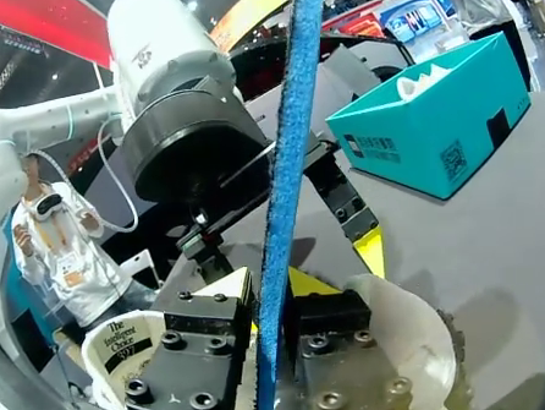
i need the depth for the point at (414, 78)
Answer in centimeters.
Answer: 54.6
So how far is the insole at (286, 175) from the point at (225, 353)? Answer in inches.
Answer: 2.2
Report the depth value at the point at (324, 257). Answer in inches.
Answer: 14.7
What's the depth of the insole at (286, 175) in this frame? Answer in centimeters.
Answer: 6.8
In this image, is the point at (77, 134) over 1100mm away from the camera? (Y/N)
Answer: N
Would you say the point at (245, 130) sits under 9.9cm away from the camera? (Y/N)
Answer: N
